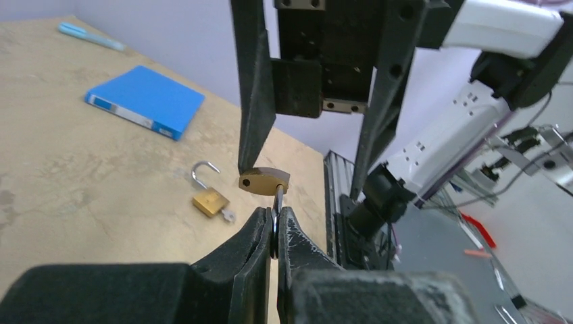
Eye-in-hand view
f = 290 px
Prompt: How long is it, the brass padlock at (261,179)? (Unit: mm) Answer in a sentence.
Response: I make the brass padlock at (261,179) about 33 millimetres.

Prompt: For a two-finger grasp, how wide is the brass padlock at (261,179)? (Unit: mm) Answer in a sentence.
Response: That'd be about 19 millimetres.

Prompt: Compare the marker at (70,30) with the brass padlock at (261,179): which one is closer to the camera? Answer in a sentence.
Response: The brass padlock is closest.

